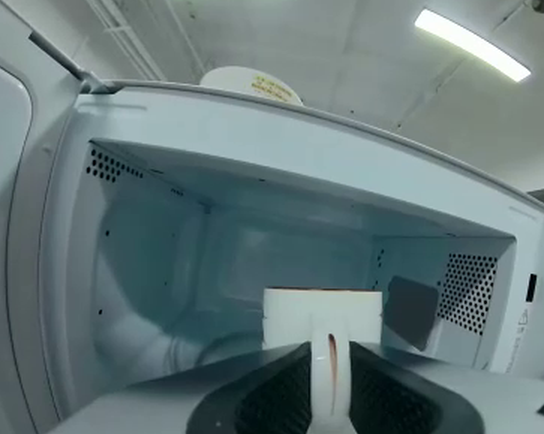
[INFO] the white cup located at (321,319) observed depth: 11.1 cm.
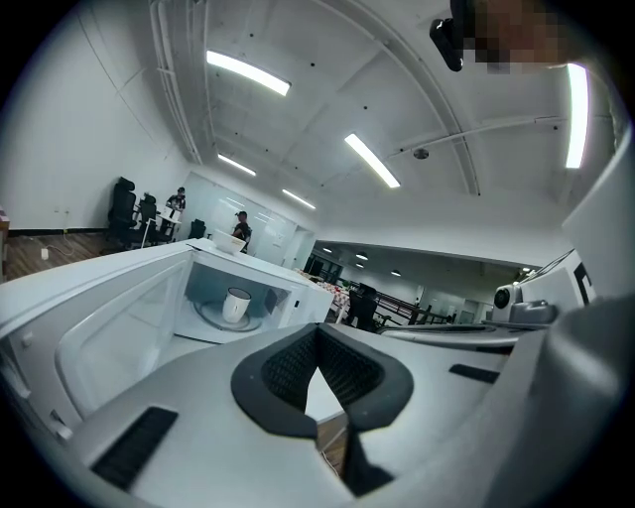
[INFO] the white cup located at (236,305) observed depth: 39.9 cm.
